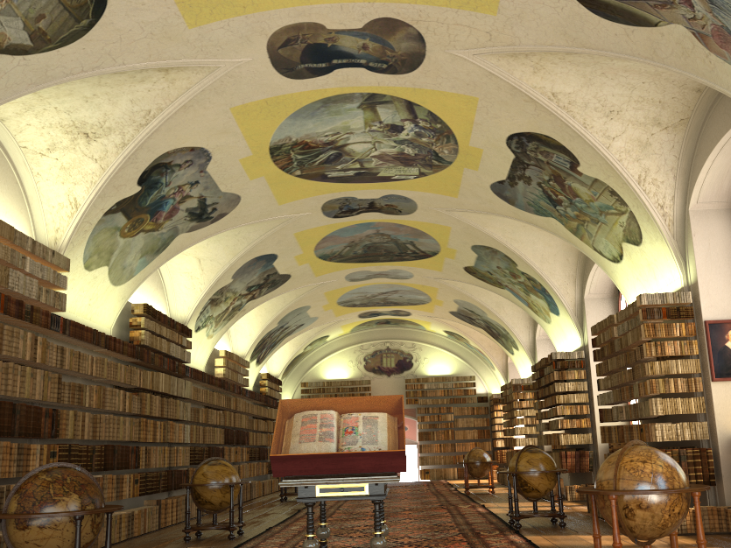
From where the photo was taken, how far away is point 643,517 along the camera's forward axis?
7193mm

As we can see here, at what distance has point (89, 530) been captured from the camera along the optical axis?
7659 millimetres

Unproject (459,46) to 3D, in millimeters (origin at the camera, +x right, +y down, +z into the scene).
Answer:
(1408, -3410, 11624)

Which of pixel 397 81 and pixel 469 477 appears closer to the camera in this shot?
pixel 397 81

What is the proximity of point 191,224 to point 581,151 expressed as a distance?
27.7ft

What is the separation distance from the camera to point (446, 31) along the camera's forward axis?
11267mm

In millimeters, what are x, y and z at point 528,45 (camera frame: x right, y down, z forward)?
(2333, -3279, 11057)

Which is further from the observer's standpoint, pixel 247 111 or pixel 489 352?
pixel 489 352

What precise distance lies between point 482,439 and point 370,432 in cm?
3125

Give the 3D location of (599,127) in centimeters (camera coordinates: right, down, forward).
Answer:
(384, -241, 1263)

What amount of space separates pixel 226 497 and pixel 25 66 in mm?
7991

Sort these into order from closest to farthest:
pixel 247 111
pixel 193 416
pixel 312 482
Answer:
pixel 312 482 < pixel 247 111 < pixel 193 416

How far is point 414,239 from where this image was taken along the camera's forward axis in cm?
2256

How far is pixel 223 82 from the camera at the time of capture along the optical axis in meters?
12.4

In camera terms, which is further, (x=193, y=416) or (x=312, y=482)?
(x=193, y=416)

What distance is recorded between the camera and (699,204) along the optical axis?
1300cm

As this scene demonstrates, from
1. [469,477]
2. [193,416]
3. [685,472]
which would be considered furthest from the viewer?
[469,477]

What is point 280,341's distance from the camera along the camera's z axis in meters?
32.3

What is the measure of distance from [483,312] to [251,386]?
10001mm

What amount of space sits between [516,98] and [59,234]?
8.12m

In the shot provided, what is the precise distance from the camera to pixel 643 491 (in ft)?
23.1

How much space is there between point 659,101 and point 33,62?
9.06 metres

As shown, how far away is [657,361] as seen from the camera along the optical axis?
44.0 ft
